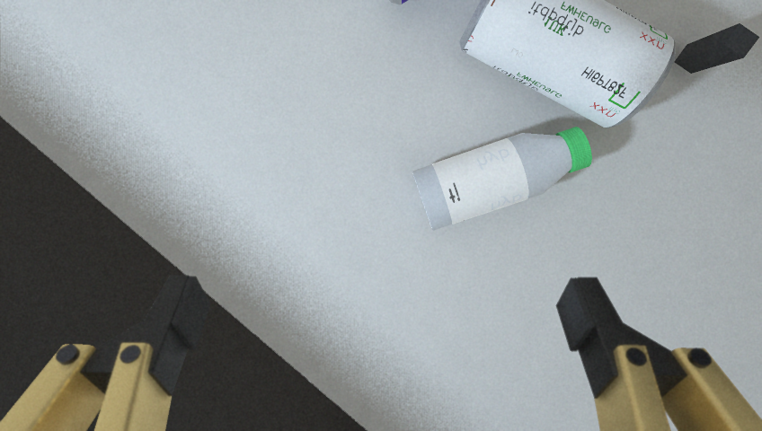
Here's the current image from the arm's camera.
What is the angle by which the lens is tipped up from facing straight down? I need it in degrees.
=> 8
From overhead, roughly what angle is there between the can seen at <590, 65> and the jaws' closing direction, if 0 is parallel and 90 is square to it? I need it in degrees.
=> 28
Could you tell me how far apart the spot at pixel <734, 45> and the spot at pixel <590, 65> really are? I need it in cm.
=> 9.2
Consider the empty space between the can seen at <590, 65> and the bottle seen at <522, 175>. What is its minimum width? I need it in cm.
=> 0.8
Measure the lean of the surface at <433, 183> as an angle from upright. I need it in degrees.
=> 61
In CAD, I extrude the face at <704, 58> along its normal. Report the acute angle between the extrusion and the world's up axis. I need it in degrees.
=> 90
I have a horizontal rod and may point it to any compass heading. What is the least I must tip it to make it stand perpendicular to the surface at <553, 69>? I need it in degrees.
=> 44
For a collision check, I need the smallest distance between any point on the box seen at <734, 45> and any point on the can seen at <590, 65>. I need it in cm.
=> 2.6
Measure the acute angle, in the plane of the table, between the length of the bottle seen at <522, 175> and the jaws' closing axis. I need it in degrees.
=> 19
